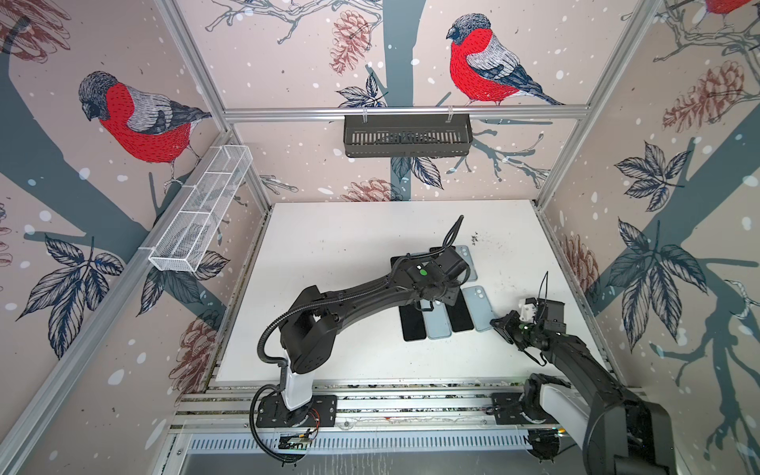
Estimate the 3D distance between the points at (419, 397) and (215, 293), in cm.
71.0
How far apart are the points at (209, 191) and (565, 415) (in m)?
1.033
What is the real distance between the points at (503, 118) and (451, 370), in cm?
84.5
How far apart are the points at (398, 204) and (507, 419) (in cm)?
84.0
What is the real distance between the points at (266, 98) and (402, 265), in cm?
75.8
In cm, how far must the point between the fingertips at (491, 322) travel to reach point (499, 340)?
5.5
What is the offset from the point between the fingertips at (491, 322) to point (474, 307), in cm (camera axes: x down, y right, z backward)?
-3.1, -3.4, -6.2
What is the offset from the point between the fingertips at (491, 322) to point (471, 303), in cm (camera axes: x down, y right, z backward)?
-4.2, -4.4, -6.5
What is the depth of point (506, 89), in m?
0.937
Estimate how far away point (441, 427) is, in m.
0.722
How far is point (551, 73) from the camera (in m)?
0.897
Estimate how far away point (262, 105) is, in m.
0.976
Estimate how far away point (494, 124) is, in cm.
103.5
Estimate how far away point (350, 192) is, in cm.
125.7
